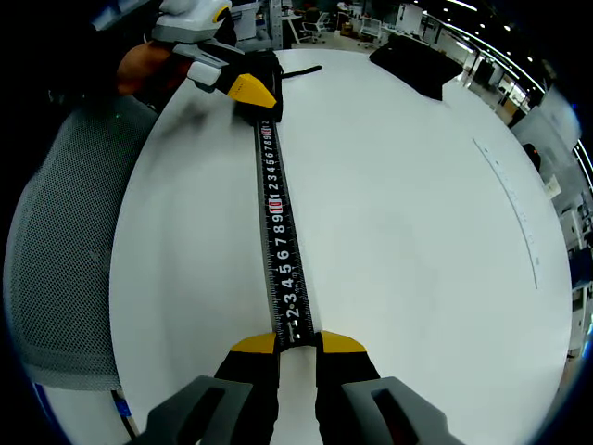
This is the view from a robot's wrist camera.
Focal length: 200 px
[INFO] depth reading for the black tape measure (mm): 119
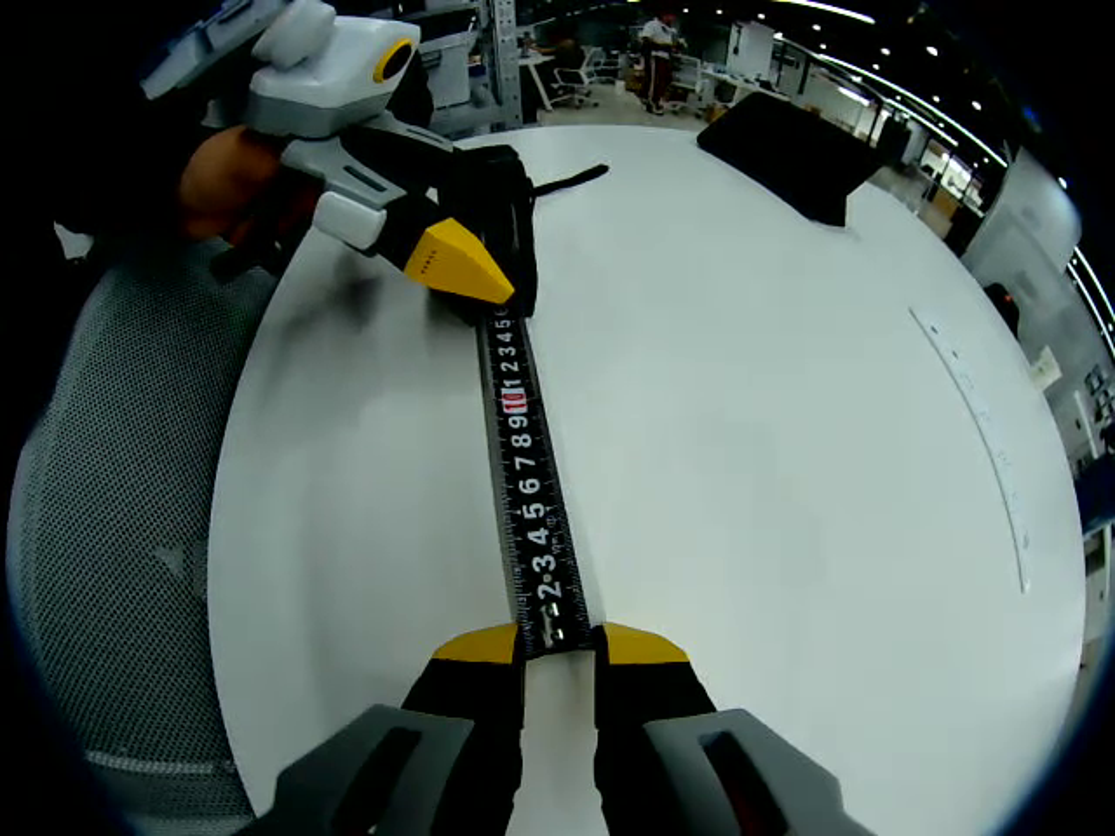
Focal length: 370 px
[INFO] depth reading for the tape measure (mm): 117
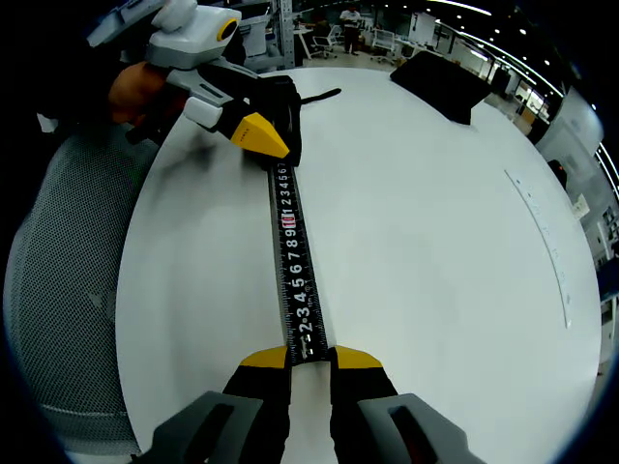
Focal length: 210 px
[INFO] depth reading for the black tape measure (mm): 108
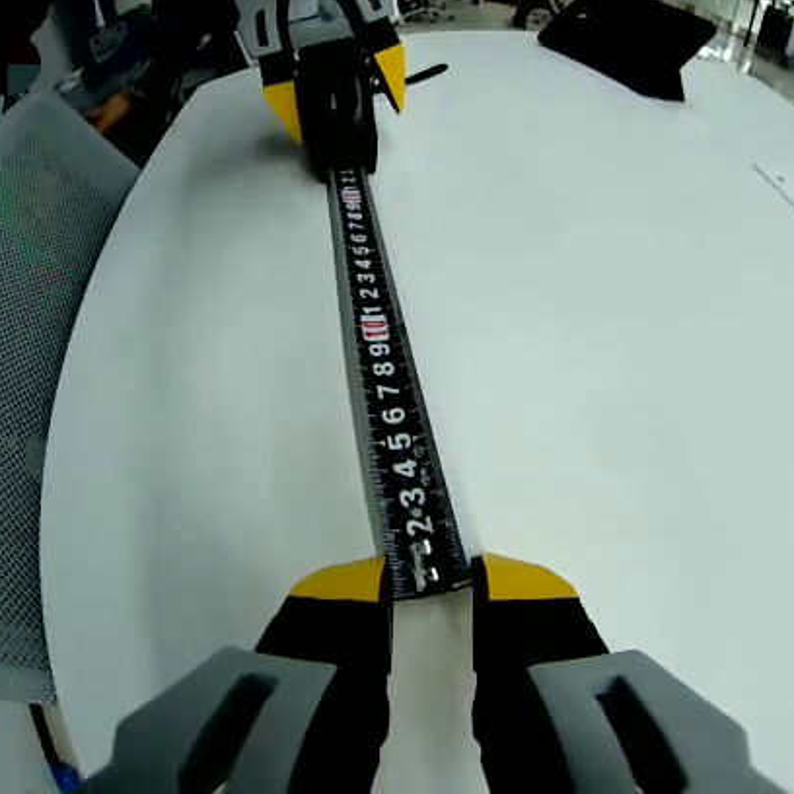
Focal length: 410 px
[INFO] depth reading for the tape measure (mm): 127
